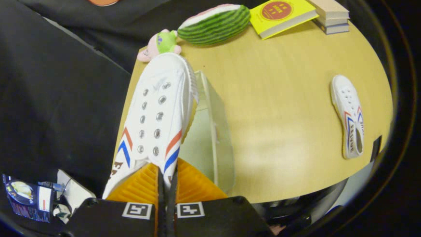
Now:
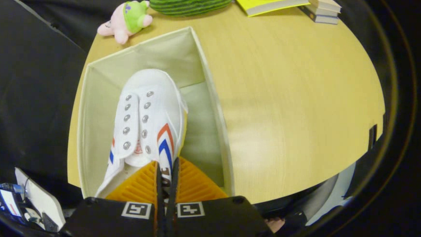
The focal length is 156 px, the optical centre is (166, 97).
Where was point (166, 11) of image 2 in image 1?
[192, 41]
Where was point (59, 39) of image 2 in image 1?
[102, 61]
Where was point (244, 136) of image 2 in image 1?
[247, 147]
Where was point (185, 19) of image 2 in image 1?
[208, 47]
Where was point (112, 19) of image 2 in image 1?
[148, 49]
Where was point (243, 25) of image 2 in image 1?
[258, 49]
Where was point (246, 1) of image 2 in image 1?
[260, 24]
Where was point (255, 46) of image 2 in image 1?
[265, 70]
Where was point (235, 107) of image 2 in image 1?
[243, 125]
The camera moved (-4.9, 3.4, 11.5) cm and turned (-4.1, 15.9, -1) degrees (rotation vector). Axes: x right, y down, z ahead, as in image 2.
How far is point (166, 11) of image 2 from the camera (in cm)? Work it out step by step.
Same point in image 1: (192, 41)
Lens distortion: too large to triangulate
Depth: about 43.8 cm
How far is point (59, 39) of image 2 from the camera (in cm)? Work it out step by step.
Same point in image 1: (102, 61)
Lens distortion: too large to triangulate
Depth: about 67.0 cm
